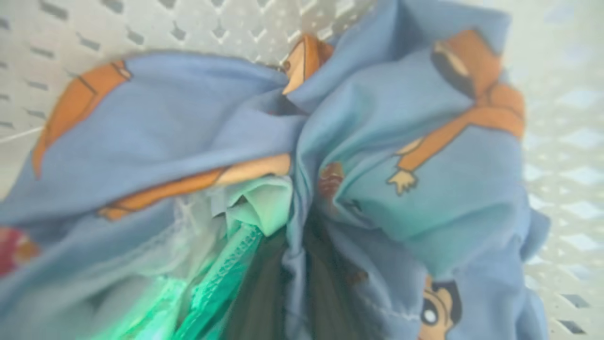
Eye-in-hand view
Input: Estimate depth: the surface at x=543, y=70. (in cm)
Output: 17.2 centimeters
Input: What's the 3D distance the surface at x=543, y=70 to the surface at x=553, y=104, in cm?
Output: 2.9 centimeters
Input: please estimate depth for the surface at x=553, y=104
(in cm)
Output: 17.7 centimeters
